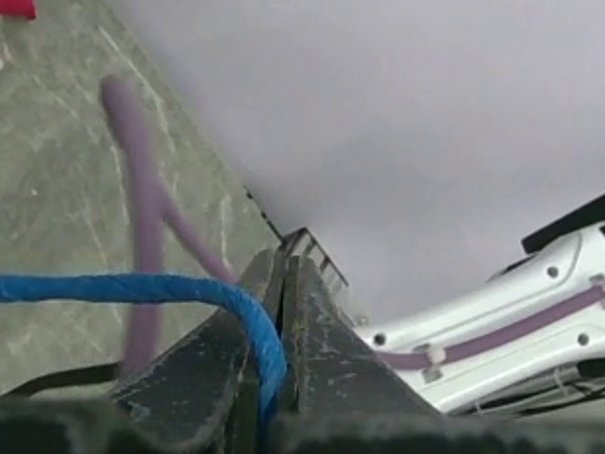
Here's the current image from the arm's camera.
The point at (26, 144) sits 648 mm from the camera.
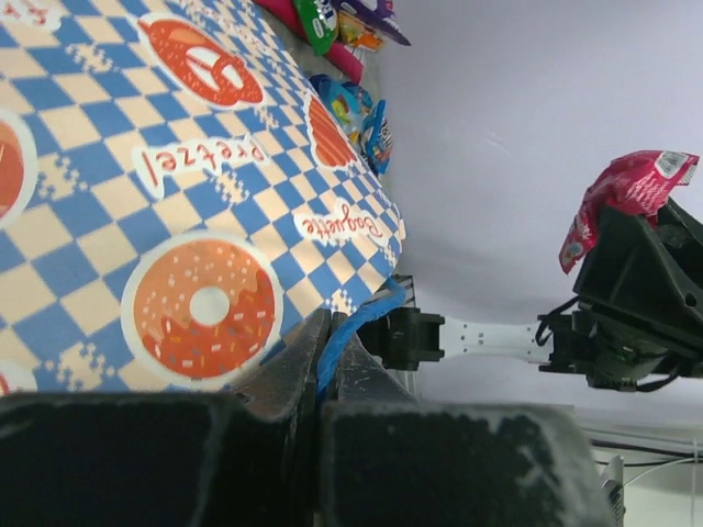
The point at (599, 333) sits 359 mm from the camera.
